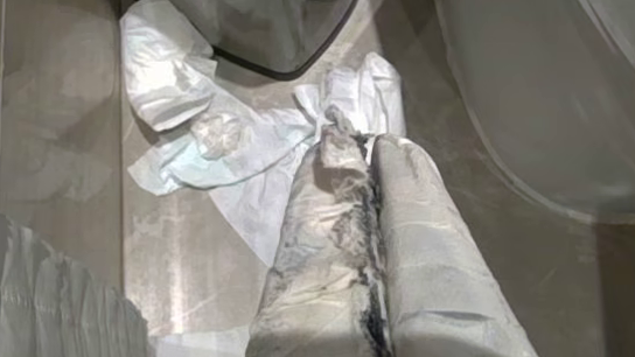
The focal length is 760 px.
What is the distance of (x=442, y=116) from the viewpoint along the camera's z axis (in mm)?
753

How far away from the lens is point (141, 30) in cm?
72.6

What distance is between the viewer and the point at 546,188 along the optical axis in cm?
69.7

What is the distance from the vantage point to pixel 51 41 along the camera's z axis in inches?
22.20

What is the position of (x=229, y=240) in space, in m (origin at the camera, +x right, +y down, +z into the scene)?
(-0.082, 0.059, 0.706)

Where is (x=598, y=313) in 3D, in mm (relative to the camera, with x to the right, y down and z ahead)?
(253, 122, 688)

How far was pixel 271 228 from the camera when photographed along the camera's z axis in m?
0.710

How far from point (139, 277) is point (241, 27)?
245mm

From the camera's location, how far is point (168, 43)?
0.721 meters

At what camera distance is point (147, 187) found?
0.717m

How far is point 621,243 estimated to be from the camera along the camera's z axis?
71.0 centimetres

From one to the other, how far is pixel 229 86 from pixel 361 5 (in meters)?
0.164

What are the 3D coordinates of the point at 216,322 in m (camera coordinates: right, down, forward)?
(-0.092, 0.132, 0.686)

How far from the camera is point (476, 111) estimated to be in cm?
73.3
